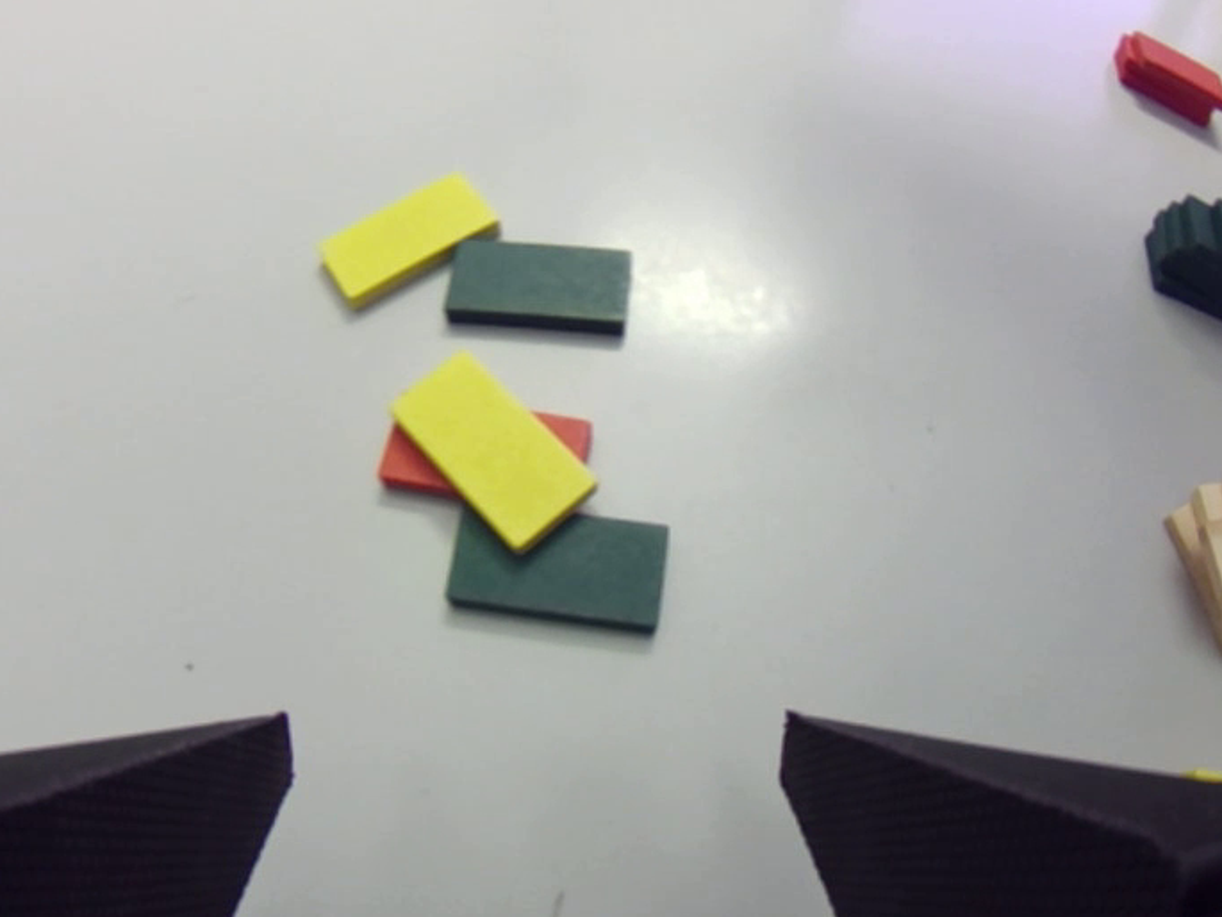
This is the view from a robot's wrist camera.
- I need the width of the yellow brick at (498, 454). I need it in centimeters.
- about 2.1 cm
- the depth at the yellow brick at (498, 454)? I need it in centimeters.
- about 16.0 cm
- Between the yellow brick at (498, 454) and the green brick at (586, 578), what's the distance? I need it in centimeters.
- about 3.0 cm
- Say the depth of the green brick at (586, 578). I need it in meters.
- about 0.158 m
